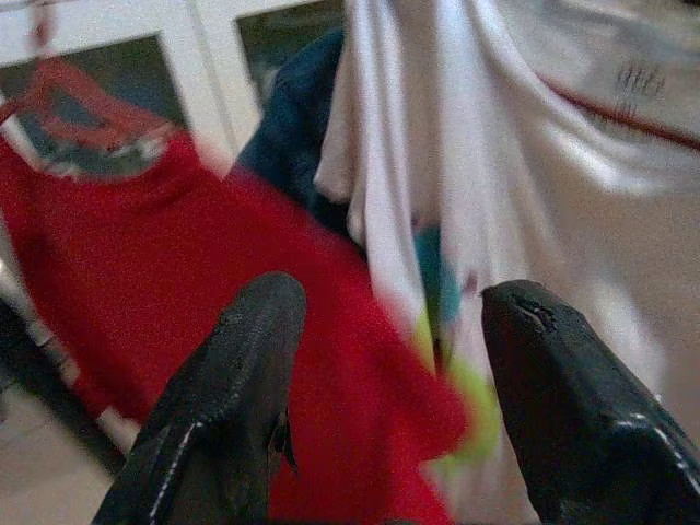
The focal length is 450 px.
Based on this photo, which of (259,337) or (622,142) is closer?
(259,337)

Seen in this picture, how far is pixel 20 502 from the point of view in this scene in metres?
0.85

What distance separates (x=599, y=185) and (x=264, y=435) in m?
0.24

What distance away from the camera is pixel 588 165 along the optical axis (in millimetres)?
247

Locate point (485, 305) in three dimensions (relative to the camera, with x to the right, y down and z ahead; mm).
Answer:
(30, 10, 100)

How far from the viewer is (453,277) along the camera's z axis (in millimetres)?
288

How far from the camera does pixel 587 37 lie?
23.8 centimetres

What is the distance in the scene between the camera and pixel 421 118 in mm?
268

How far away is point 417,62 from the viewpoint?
0.843 feet

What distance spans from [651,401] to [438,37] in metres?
0.23

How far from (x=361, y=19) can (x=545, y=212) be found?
0.16m

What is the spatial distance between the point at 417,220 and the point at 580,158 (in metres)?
0.10

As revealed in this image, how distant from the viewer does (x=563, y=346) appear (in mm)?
70

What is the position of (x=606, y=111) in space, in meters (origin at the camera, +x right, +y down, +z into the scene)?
(0.142, -0.085, 0.243)

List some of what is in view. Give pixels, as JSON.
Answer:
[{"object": "red garment", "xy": [164, 251]}]

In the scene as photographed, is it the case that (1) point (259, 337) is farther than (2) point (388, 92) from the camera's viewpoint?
No

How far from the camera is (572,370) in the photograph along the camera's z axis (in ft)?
0.22
